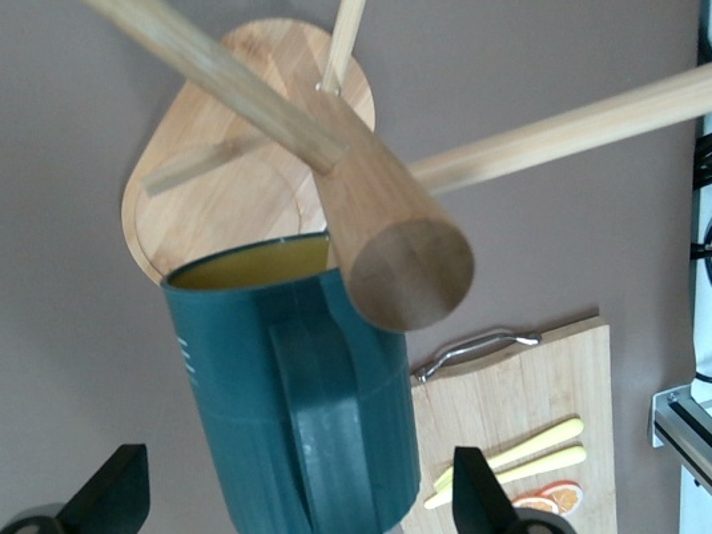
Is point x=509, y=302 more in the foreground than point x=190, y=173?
nope
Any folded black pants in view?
nope
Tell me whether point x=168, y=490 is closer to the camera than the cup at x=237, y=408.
nope
